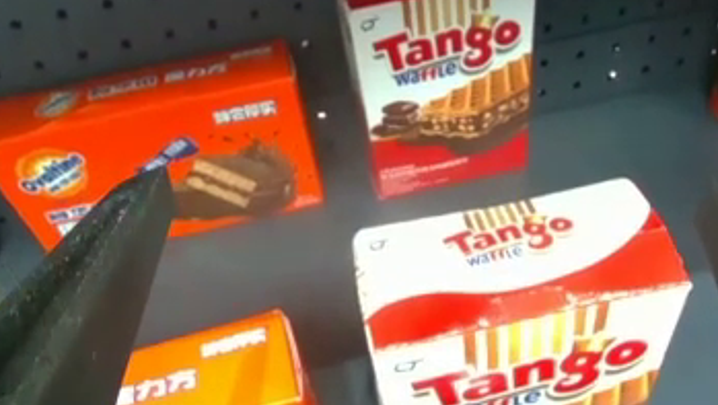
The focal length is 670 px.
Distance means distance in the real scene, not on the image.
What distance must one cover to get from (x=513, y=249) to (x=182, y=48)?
260 mm

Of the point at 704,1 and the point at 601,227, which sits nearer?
the point at 601,227

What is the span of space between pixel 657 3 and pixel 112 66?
0.336 meters

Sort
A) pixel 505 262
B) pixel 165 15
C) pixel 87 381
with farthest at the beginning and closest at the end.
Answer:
1. pixel 165 15
2. pixel 505 262
3. pixel 87 381

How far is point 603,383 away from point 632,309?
0.043m

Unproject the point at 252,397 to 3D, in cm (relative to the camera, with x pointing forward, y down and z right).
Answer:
(23.0, 6.7, -3.6)

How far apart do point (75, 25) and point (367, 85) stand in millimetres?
161

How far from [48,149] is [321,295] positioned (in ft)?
0.549

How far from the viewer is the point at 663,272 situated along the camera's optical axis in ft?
0.657

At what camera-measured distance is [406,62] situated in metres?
0.364

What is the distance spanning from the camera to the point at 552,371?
219mm

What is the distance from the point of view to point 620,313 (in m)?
0.204

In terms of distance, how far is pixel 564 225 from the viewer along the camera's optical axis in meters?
0.216

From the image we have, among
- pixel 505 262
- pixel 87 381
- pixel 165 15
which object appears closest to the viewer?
pixel 87 381

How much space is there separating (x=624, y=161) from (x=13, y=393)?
0.411 m

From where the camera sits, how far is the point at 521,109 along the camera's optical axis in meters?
0.401

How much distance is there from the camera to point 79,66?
392 millimetres

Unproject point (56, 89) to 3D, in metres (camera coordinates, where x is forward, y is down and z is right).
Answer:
(0.384, -0.062, -0.167)

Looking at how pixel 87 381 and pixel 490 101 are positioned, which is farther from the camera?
pixel 490 101

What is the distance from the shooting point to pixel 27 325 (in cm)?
8.7

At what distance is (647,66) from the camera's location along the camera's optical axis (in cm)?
46.0

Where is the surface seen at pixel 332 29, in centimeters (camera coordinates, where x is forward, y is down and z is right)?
(40.5, -10.1, -1.5)
